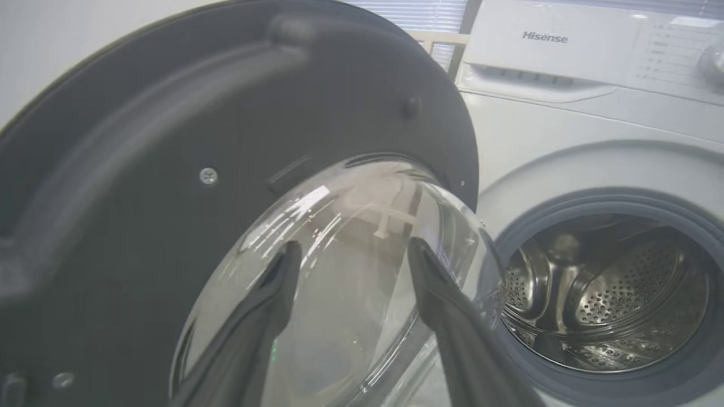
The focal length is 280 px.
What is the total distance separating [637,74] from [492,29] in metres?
0.17

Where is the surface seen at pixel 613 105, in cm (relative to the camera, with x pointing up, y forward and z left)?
(10.5, 31.1, -28.9)

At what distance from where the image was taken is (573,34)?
0.32 metres

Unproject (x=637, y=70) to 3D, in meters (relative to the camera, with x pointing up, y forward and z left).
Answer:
(0.141, 0.296, -0.306)

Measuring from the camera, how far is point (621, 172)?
324mm

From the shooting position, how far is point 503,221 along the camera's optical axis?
1.289 ft

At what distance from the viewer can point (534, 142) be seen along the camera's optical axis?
0.35 m

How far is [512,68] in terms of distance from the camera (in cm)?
35.2

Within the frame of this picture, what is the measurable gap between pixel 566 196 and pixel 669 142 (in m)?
0.12

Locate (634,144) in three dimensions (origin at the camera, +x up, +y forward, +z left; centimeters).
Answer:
(6.1, 31.3, -31.6)

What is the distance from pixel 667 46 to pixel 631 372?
1.402 ft

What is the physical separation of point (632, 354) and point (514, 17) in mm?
502

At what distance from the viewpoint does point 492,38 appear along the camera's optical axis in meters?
0.36

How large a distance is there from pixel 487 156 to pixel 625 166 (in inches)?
6.06

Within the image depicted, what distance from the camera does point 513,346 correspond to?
1.398 feet

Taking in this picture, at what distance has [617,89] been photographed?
1.006 ft

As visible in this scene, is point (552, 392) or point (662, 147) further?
point (552, 392)

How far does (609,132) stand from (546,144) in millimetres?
65

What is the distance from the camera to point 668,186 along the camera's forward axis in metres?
0.30

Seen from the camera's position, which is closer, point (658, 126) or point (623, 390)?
point (658, 126)
